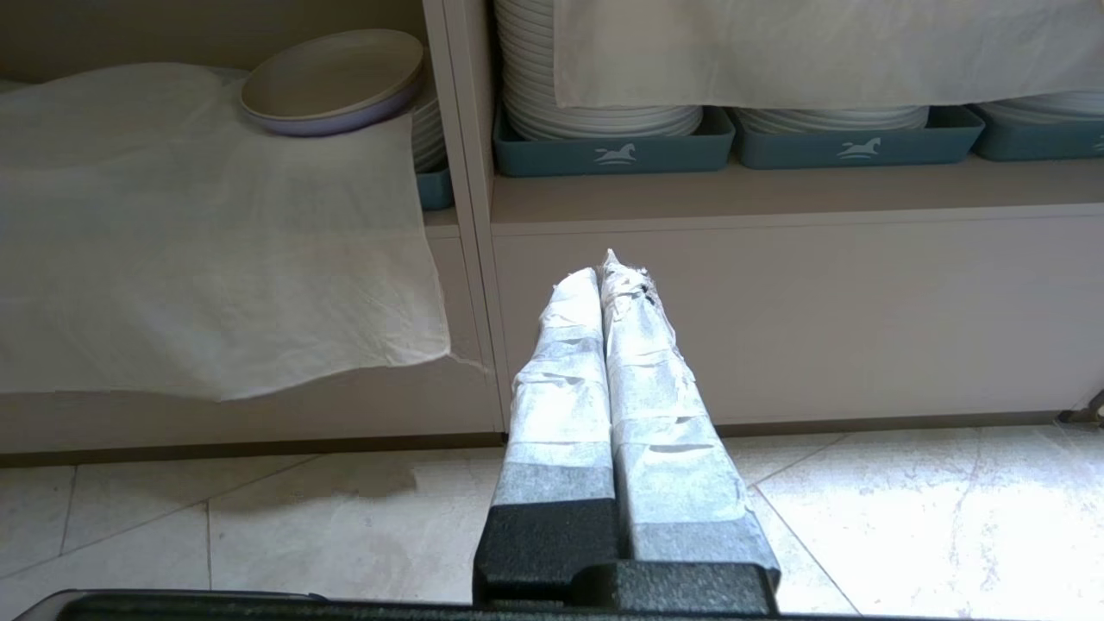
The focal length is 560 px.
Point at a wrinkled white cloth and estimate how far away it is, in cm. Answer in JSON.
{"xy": [198, 250], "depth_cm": 54.5}
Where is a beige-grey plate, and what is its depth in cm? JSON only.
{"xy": [331, 79], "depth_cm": 60.4}
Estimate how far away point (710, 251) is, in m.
0.569
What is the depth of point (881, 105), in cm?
55.6
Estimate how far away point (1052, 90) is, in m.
0.549
